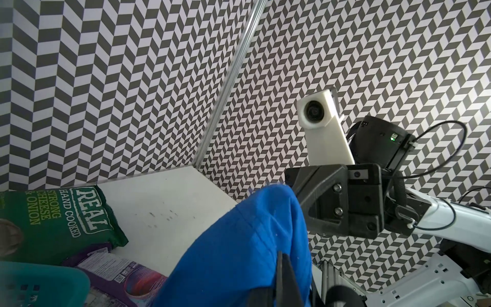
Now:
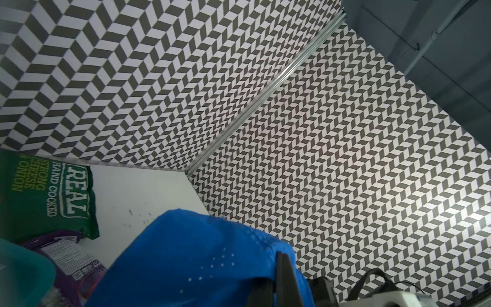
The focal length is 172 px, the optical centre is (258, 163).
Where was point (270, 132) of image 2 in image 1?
[260, 91]
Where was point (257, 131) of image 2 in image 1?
[246, 96]
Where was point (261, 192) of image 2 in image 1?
[271, 156]
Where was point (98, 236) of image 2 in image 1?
[127, 241]
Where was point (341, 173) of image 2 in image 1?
[347, 103]
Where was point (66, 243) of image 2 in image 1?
[99, 255]
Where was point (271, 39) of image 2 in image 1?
out of view
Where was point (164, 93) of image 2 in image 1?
[136, 87]
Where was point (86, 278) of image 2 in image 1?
[128, 278]
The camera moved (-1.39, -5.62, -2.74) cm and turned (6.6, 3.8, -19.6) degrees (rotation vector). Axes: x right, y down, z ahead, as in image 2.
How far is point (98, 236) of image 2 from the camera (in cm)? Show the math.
Same point in image 1: (127, 241)
Lens distortion: small, but non-square pixels can throw off triangulation
Depth by eye ≈ 38.3 cm
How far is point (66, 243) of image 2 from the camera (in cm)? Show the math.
Same point in image 1: (99, 255)
Lens distortion: small, but non-square pixels can throw off triangulation
Depth by eye ≈ 32.3 cm
